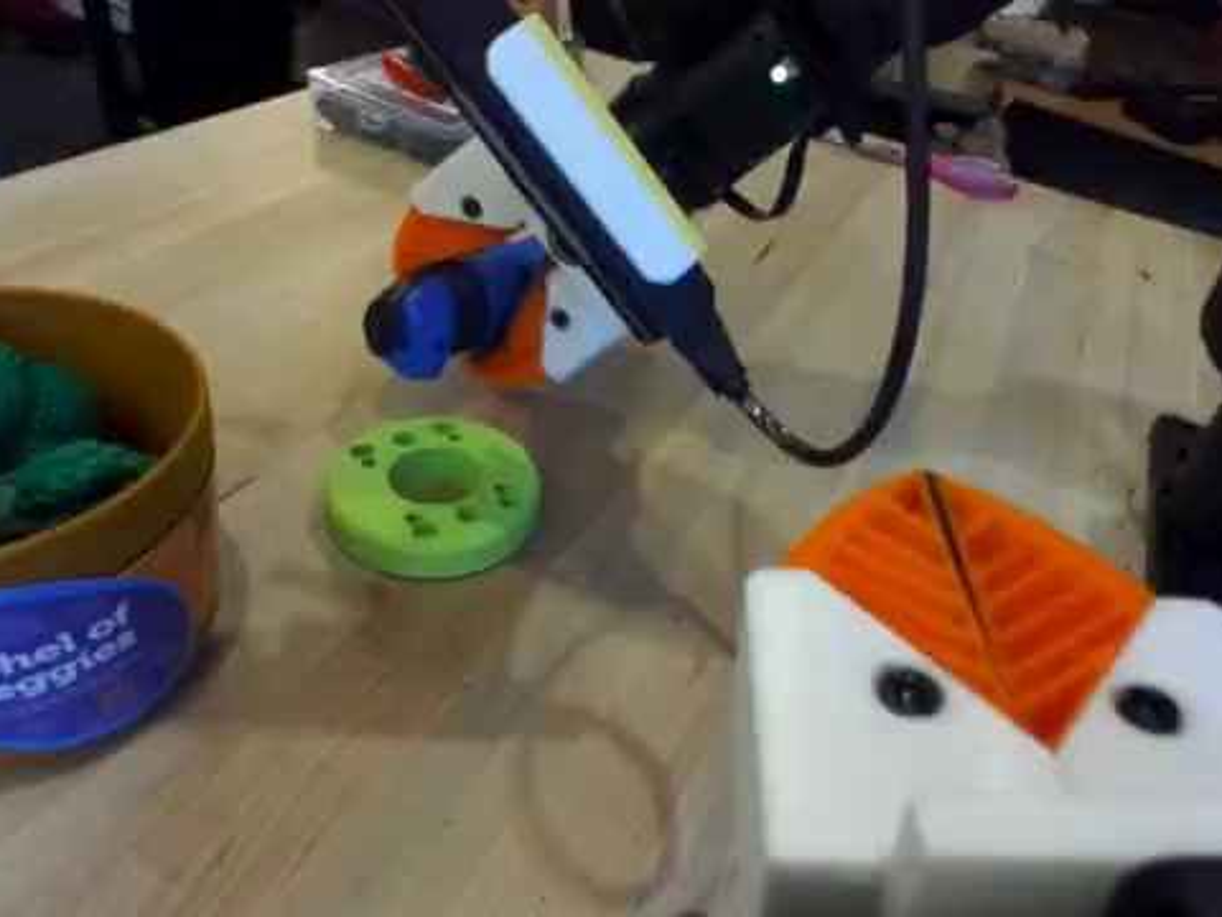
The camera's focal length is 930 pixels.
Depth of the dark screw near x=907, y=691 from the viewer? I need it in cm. 11.5 centimetres
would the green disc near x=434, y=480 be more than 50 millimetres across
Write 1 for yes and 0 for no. 1
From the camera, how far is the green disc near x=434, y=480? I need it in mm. 411 millimetres
